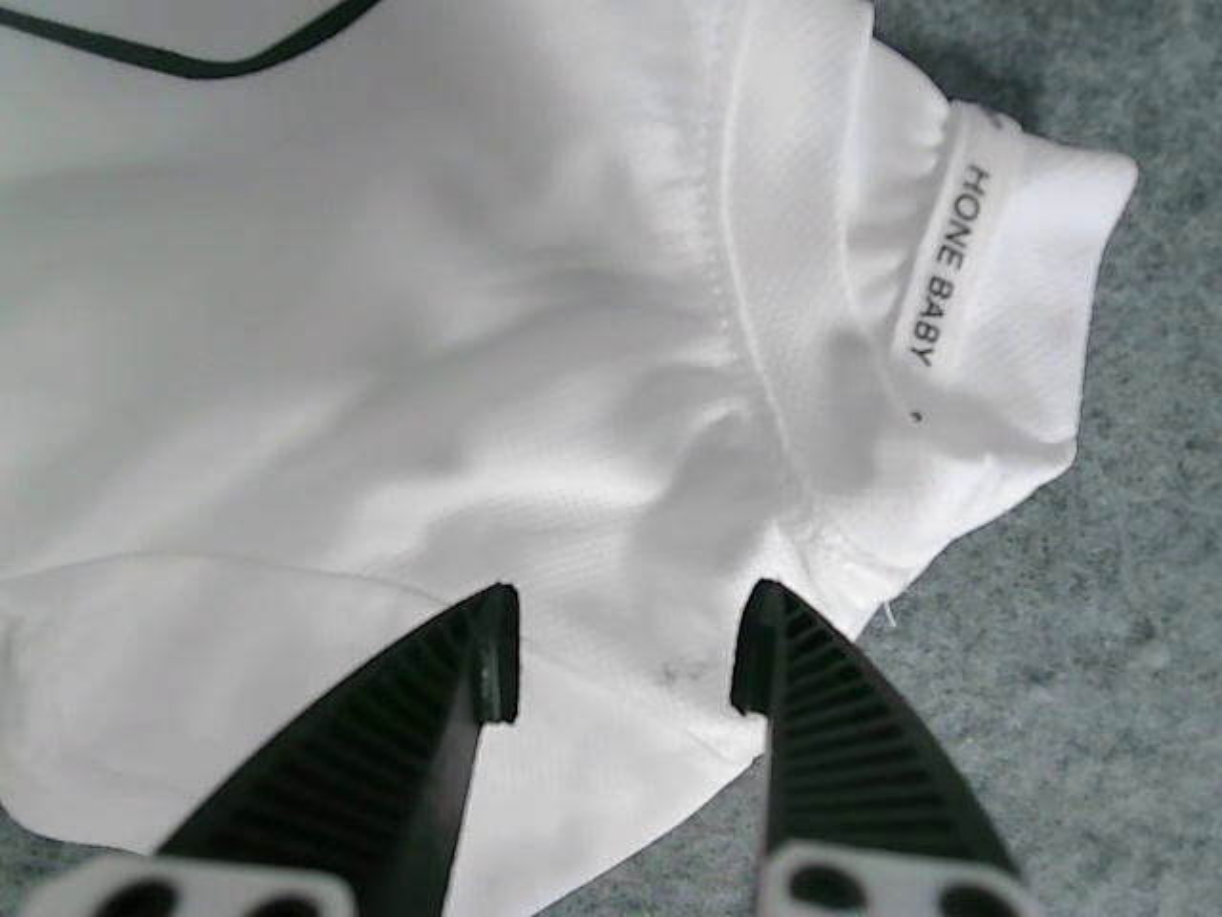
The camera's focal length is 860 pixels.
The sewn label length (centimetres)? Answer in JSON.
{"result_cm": 5.1}

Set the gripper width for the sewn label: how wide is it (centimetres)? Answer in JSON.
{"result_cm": 1.1}

